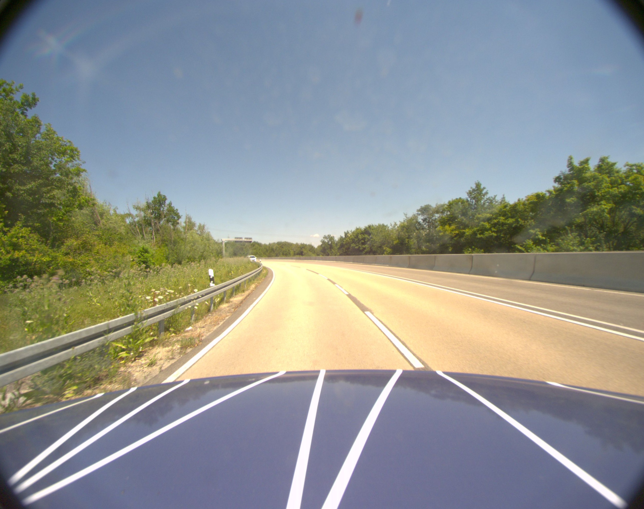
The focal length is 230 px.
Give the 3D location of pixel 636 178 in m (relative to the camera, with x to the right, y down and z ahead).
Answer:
(18.68, -4.67, 13.48)

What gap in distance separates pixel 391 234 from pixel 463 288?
1293 inches

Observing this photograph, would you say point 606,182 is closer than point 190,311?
No

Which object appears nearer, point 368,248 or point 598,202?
point 598,202

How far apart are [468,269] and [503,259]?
2.31 meters

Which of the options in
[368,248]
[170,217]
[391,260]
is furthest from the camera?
[368,248]

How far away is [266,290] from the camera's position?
11751mm

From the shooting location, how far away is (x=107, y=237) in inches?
805

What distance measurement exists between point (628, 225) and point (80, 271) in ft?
112

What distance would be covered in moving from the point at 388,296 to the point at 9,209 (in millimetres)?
17308

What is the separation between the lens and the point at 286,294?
1017cm

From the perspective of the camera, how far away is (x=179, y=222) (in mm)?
40122

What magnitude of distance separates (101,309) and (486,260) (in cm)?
1581

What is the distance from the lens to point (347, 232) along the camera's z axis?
58.7 metres

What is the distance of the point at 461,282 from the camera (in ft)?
35.3

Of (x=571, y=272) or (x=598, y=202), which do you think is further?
(x=598, y=202)

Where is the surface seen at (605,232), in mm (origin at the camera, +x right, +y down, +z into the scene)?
(19109, -1656, 15298)

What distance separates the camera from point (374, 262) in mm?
27385

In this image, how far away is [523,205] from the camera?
1922 centimetres

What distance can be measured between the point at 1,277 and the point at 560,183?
101ft

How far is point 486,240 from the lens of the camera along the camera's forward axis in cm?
2120

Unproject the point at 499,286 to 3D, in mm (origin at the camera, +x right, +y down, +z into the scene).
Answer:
(7125, 1212, 9161)

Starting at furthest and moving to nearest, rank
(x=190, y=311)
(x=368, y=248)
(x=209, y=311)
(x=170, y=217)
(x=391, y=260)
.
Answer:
(x=368, y=248), (x=170, y=217), (x=391, y=260), (x=209, y=311), (x=190, y=311)
